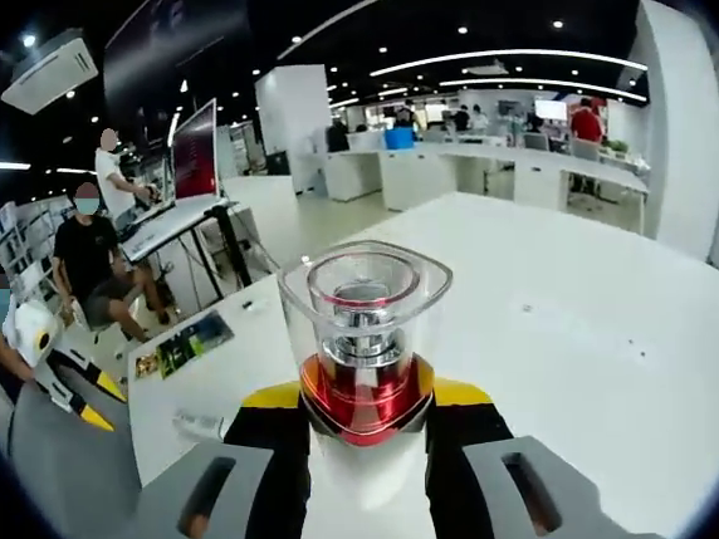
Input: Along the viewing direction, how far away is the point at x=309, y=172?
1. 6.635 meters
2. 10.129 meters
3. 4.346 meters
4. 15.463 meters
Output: 3
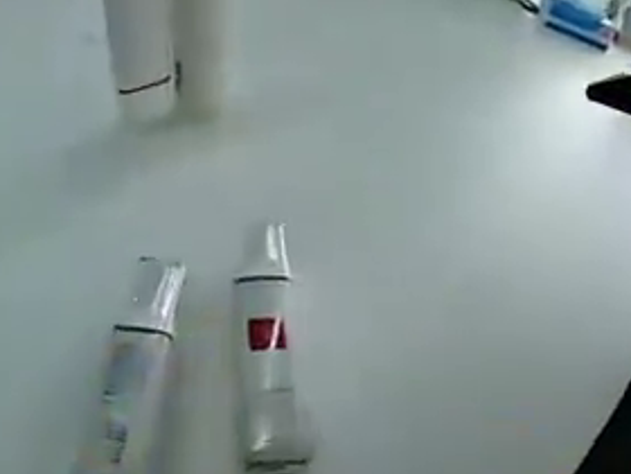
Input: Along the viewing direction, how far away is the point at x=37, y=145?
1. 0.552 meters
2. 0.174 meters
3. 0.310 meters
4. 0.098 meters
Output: 3
